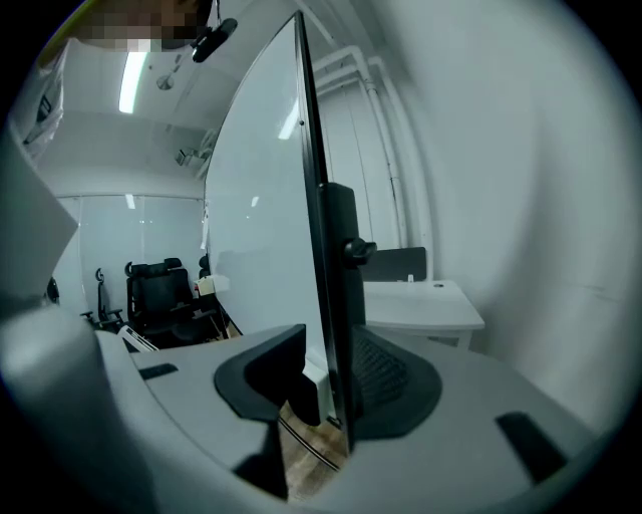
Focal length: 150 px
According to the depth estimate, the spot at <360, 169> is 136 cm from the camera.
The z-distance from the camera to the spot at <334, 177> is 153 cm.
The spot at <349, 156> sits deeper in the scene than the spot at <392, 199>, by 20 cm.
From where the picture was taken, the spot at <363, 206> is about 138 cm away.
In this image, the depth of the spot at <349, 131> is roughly 137 cm.
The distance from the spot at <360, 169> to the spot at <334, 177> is 30 cm.
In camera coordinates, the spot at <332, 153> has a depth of 152 cm.
